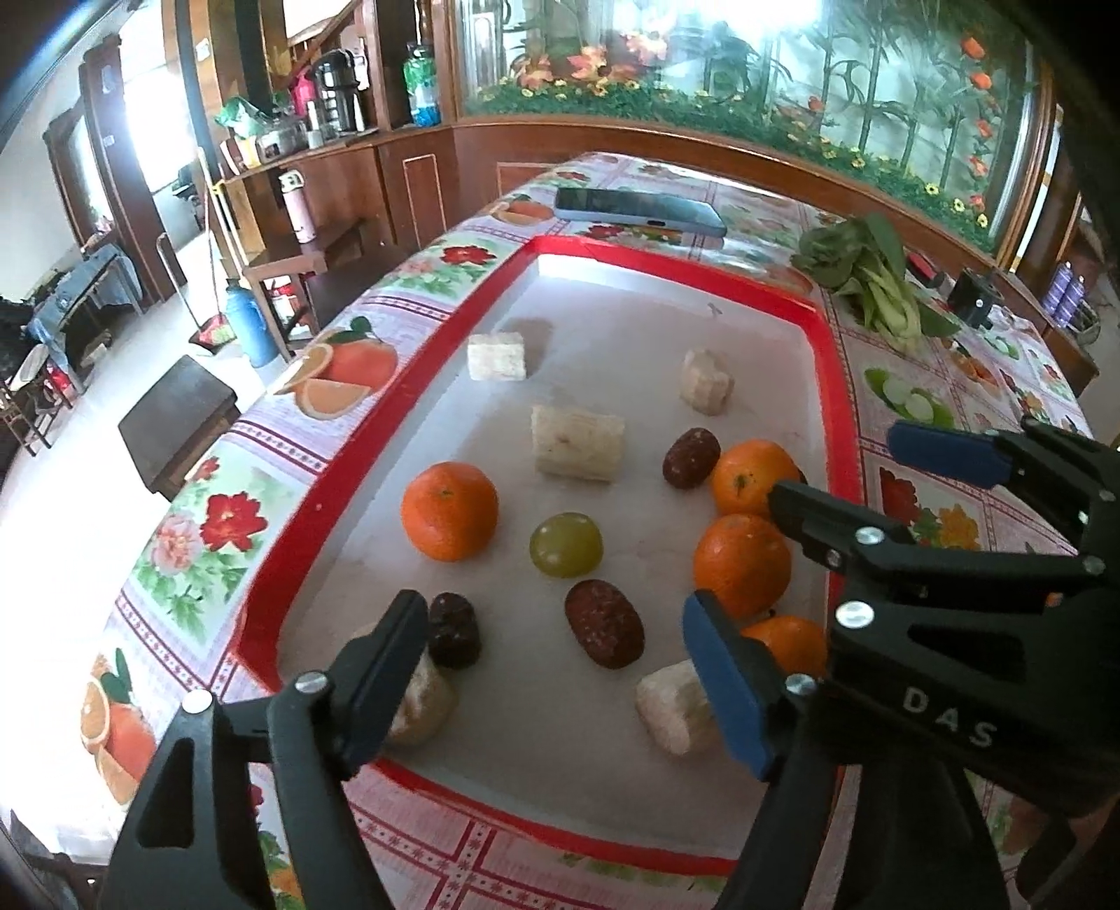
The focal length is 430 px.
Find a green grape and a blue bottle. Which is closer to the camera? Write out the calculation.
Green grape: pixel (565, 544), depth: about 14.4 cm
Blue bottle: pixel (243, 311), depth: about 117.6 cm
Comparison: 14.4 < 117.6
Answer: green grape
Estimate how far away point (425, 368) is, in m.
0.194
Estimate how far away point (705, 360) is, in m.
0.191
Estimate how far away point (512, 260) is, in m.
0.242
